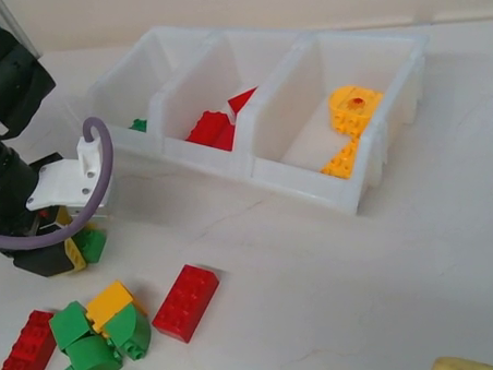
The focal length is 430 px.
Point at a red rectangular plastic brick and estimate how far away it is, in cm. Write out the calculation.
Pixel: (182, 310)
Endpoints: (169, 335), (202, 269)
Apparent size = √((202 − 169)² + (335 − 269)²) = 74 px
Real size ≈ 6.5 cm
Depth = focal length × real size / apparent size = 430 × 6.5 / 74 = 37.8 cm
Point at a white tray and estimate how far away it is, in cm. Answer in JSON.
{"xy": [180, 73], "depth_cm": 49.1}
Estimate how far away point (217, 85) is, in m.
0.532
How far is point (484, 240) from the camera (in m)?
0.339
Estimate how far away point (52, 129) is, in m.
0.669
